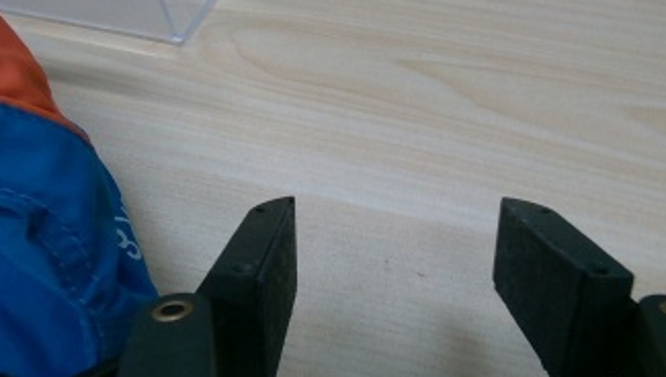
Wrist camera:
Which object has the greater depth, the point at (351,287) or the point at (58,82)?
the point at (58,82)
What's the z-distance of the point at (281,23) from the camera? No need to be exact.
around 0.19 m
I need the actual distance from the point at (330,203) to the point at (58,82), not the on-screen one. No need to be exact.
around 0.12 m
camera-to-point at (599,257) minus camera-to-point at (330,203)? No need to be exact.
around -0.07 m
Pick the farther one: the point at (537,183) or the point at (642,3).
the point at (642,3)
